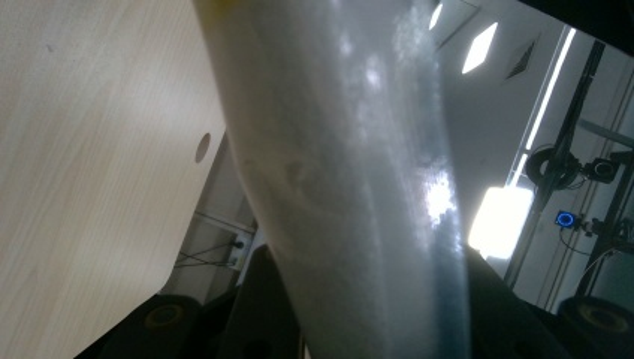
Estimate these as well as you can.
1. Give me the range from the camera to the spot at x=586, y=258. (in m) Answer in a sentence.
It's about 2.02 m away.
2. Which is nearer to the camera, would you say: the spot at x=33, y=205 or the spot at x=564, y=277? Answer in a sentence.
It looks like the spot at x=33, y=205 is nearer.
3. If I'm looking through this camera, how far away is the spot at x=558, y=65 (m)? Tell me briefly.
Close to 2.33 m.
4. Give me the range from the camera to the spot at x=604, y=94. (in m) Tell me briefly.
2.22 m.
5. depth of the spot at x=551, y=187
(in m) Tell me briefly.
Depth: 2.05 m.
6. Quick sanity check: the spot at x=574, y=247 more than 3.7 m out from the camera? Write 1 for yes and 0 for no.
0
7. What is the distance between the spot at x=564, y=277 and the spot at x=551, y=187, measured point to point (m)? Tell me briefly.
About 0.58 m apart.
